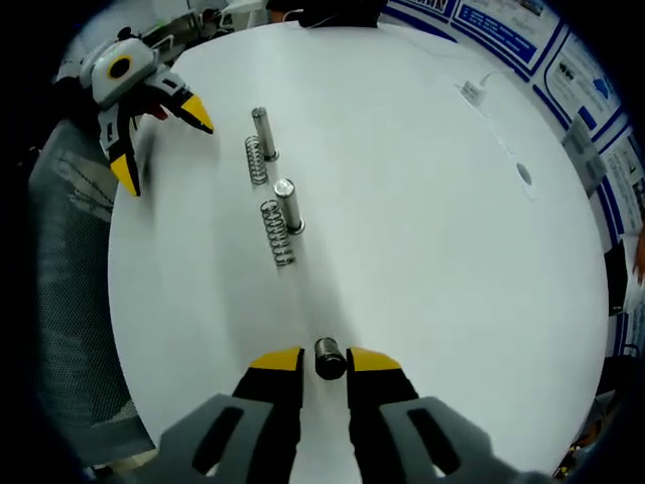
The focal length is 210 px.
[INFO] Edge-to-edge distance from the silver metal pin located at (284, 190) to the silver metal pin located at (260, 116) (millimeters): 64
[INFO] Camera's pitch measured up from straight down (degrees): 17
